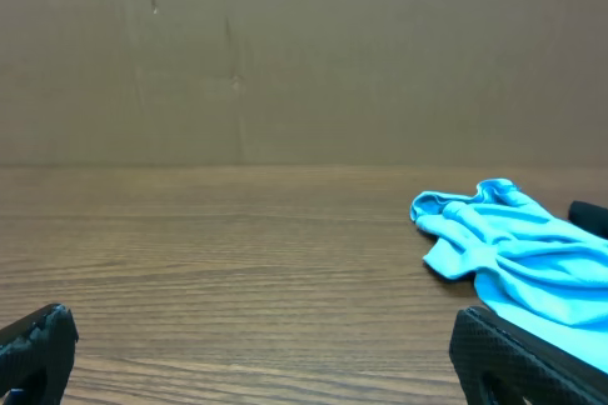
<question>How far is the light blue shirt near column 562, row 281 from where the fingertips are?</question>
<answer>about 34.0 cm</answer>
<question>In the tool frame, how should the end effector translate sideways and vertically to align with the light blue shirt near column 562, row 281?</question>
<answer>right 24.2 cm; down 14.1 cm</answer>
